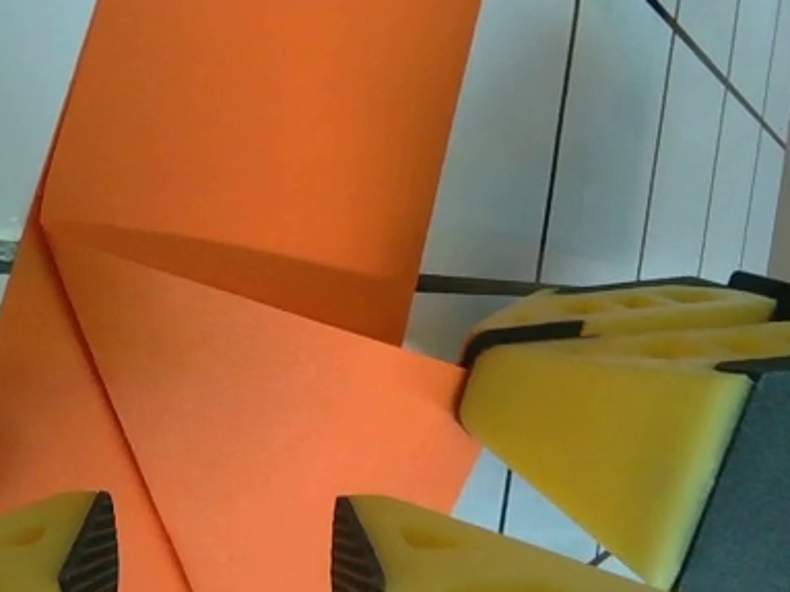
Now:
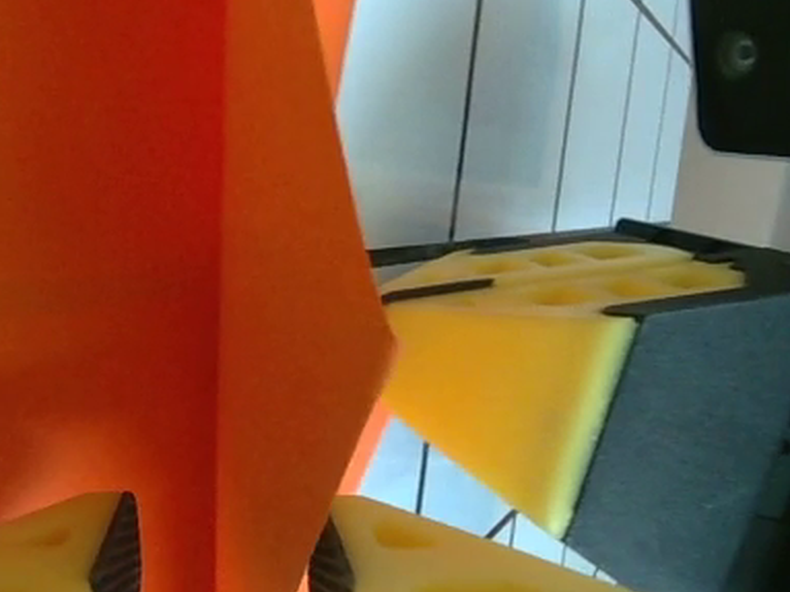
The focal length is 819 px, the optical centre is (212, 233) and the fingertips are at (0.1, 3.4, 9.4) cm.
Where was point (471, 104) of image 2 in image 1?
[557, 160]
